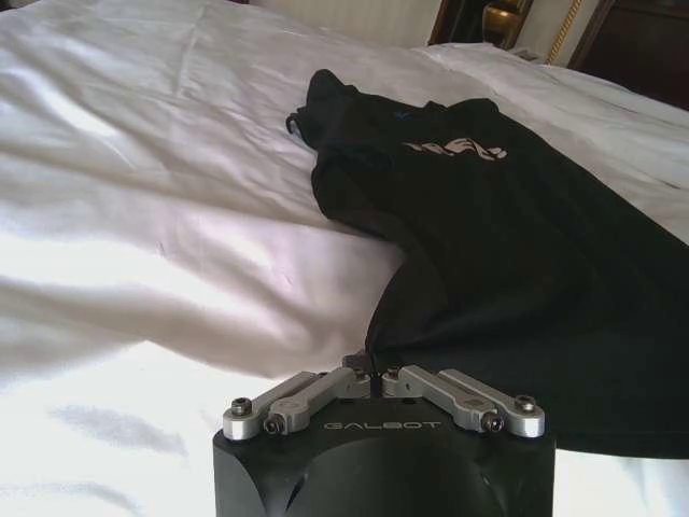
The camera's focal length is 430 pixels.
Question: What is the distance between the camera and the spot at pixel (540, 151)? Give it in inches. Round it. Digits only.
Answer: 24

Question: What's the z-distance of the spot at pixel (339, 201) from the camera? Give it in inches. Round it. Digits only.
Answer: 15

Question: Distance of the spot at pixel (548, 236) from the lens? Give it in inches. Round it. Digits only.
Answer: 16

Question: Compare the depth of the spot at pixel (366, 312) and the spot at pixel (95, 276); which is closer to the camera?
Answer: spot at pixel (95, 276)

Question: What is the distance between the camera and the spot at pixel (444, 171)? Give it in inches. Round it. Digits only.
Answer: 21

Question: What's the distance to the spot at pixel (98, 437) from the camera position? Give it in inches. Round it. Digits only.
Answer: 7

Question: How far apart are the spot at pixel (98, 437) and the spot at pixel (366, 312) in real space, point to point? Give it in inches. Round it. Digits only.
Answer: 6

